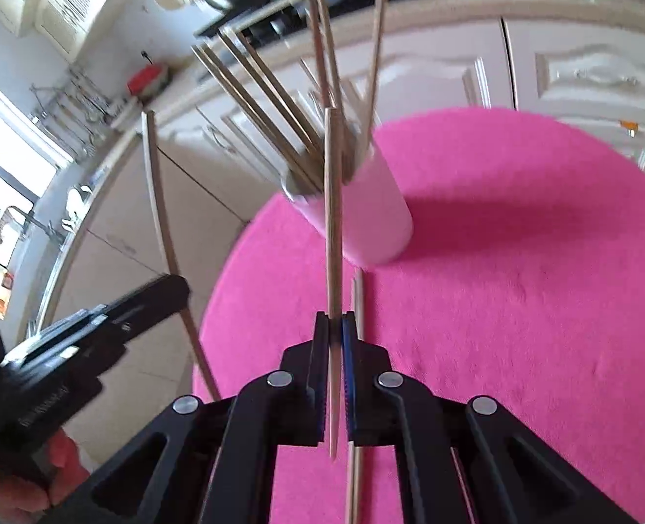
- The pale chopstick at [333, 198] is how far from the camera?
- ~13.0 cm
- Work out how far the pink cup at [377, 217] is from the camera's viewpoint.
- ~23.2 cm
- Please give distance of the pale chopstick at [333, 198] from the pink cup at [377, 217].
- ~10.9 cm
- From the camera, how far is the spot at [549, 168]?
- ~22.7 cm
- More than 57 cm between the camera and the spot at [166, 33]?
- Yep
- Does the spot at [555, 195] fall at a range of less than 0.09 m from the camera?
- Nope
